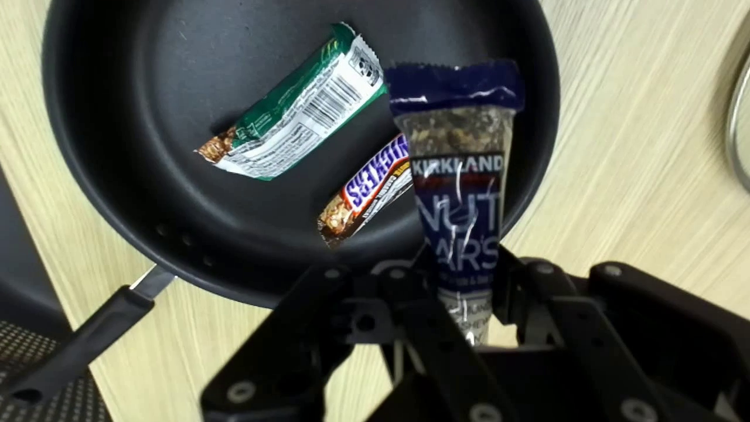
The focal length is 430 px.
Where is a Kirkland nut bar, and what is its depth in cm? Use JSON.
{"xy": [319, 97], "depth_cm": 25.3}
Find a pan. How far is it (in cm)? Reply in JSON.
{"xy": [160, 68], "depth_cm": 26.4}
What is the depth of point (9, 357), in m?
0.697
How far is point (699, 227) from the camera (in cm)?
38.6
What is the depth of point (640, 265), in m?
0.412
